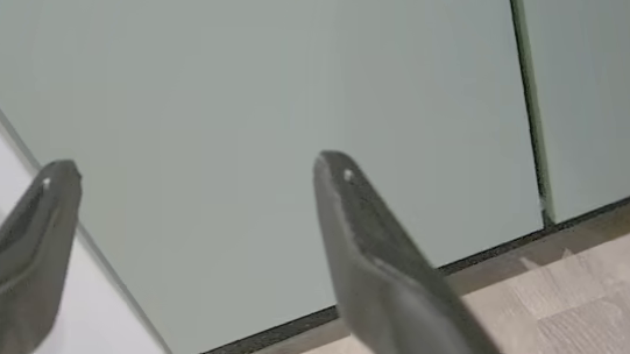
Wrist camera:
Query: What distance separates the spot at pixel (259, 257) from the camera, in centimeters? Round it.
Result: approximately 58 centimeters
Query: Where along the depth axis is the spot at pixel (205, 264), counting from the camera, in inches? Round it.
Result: approximately 22 inches
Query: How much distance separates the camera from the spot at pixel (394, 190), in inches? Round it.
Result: approximately 23 inches
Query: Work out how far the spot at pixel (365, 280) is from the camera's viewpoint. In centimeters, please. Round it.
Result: approximately 9 centimeters
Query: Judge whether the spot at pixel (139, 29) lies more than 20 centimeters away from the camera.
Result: yes
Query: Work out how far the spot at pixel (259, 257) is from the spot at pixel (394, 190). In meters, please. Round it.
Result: approximately 0.15 meters
